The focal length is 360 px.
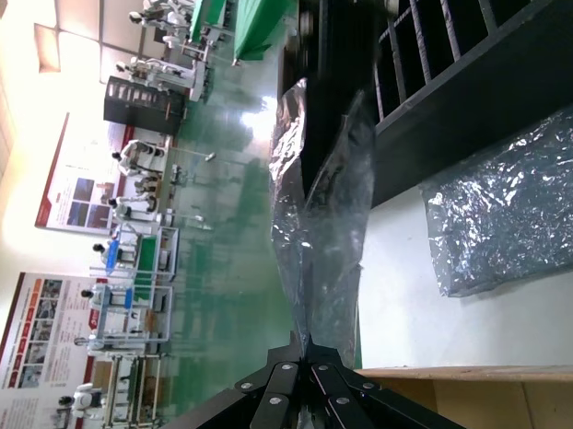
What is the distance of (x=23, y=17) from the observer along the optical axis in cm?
630.5

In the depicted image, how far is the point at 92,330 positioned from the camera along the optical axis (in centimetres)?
664.6

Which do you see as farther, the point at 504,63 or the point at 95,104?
the point at 95,104

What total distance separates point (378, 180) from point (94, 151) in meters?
8.312

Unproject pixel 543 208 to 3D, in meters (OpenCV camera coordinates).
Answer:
(0.257, -0.006, 0.358)

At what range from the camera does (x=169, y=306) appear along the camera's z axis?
6379mm

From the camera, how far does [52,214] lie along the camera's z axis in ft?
22.785

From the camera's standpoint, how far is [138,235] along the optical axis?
6509 millimetres

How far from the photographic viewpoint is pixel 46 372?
6252 millimetres

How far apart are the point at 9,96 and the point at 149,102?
2.386m

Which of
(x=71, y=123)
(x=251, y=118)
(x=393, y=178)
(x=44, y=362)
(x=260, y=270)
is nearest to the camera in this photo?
(x=393, y=178)

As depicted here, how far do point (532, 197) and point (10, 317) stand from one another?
7.952 m

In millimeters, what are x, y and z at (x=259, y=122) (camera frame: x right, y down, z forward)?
(-291, -982, 3868)

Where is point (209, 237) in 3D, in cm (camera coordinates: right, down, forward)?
(-104.5, 30.6, 492.7)

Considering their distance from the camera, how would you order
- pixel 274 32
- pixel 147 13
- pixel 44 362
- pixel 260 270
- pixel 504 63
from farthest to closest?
1. pixel 44 362
2. pixel 147 13
3. pixel 260 270
4. pixel 274 32
5. pixel 504 63

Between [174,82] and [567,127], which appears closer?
[567,127]

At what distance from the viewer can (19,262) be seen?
21.356ft

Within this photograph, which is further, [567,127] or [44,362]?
[44,362]

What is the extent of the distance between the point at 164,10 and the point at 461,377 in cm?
651.6

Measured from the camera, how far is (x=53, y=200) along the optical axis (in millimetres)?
7012

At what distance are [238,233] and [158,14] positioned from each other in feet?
13.083

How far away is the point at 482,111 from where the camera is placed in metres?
0.375

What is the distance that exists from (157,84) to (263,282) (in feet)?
17.034
